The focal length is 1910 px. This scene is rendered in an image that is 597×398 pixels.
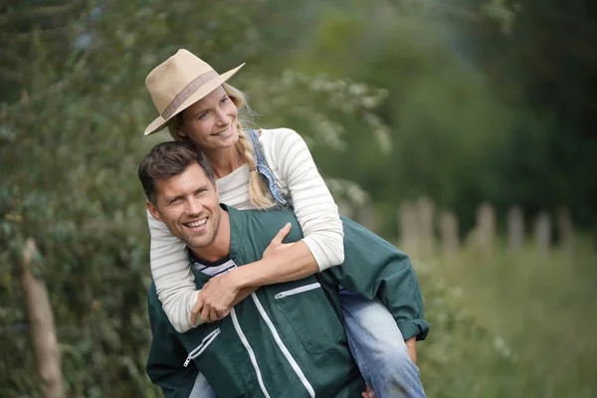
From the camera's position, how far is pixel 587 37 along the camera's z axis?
2285cm

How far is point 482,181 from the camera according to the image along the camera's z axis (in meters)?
32.2

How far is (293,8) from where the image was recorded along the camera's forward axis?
12.5m

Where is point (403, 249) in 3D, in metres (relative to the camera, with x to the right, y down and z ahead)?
(1.14, 0.54, 20.66)

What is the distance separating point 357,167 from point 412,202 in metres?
2.28

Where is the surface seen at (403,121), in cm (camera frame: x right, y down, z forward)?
(189, -139, 3426)

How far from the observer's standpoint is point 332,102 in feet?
34.6

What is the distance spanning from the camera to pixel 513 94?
29.4 m

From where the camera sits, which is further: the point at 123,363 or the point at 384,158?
the point at 384,158

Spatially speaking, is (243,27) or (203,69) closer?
(203,69)

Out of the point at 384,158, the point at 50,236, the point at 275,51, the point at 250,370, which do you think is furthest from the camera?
the point at 384,158

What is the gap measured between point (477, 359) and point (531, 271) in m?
8.29

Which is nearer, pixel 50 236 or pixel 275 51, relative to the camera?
pixel 50 236

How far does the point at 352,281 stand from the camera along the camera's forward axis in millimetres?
5586

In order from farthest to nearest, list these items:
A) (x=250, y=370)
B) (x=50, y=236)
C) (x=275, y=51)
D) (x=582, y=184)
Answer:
(x=582, y=184)
(x=275, y=51)
(x=50, y=236)
(x=250, y=370)

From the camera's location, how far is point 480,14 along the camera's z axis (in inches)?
430

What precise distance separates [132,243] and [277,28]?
379 centimetres

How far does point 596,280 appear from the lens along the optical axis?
2071 centimetres

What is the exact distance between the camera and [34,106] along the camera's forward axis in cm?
818

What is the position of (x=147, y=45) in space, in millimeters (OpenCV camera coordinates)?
(-730, -745, 9236)

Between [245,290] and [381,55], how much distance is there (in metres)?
31.5

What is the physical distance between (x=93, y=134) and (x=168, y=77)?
310 cm

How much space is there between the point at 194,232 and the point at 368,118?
198 inches
